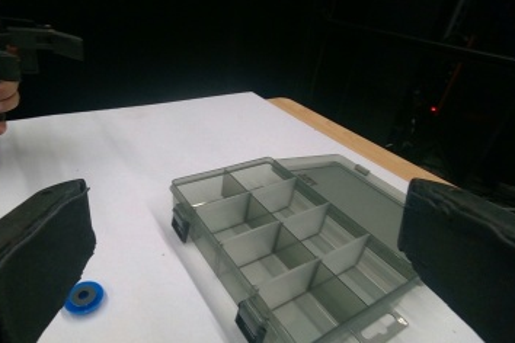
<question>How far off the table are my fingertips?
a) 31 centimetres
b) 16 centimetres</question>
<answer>b</answer>
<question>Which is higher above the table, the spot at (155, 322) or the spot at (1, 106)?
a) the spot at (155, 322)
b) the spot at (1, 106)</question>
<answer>b</answer>
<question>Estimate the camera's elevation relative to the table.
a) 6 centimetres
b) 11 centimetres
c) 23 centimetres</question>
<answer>c</answer>
